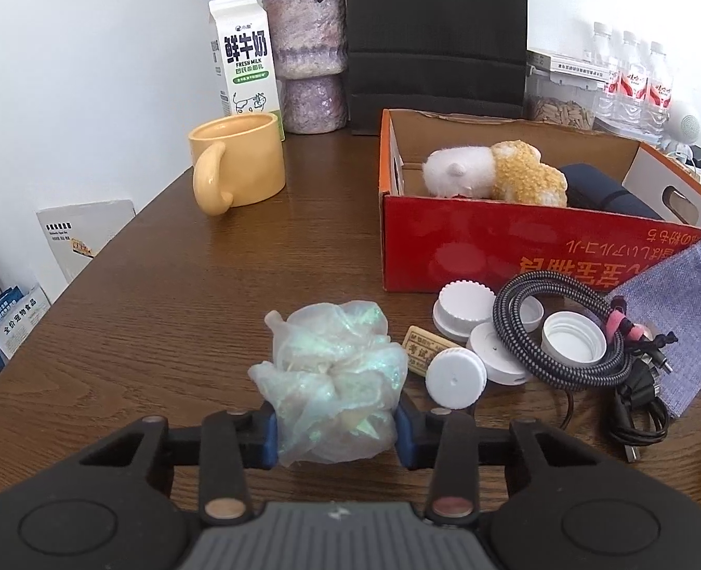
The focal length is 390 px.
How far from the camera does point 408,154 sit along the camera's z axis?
16.43 inches

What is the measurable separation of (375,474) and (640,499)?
0.127 meters

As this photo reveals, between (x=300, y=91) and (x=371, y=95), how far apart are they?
10.8 cm

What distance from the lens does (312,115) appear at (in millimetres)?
551

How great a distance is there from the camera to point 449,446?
0.081 metres

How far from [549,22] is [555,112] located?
0.622ft

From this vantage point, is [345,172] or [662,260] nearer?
[662,260]

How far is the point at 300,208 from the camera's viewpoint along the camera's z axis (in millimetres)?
365

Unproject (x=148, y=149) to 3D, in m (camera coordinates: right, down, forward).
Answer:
(-0.438, -0.302, 0.732)

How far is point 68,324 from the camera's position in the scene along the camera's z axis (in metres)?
0.248

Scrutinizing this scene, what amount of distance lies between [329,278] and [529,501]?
0.228 meters

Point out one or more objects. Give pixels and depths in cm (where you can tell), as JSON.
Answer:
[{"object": "yellow mug", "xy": [238, 168], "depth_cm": 35.0}, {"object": "coiled braided cable", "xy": [560, 337]}, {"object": "purple cloth pouch", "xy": [680, 316]}, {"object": "red cardboard box", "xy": [524, 257], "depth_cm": 22.6}, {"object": "crumpled iridescent plastic bag", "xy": [334, 379], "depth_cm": 12.1}]

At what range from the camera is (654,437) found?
0.446 ft

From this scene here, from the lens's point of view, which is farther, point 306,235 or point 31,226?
point 31,226

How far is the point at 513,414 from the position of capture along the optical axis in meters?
0.178

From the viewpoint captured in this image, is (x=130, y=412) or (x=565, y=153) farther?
(x=565, y=153)

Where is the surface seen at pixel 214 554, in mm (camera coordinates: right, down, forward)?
(-20, 39, 44)

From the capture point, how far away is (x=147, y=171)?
0.768 m
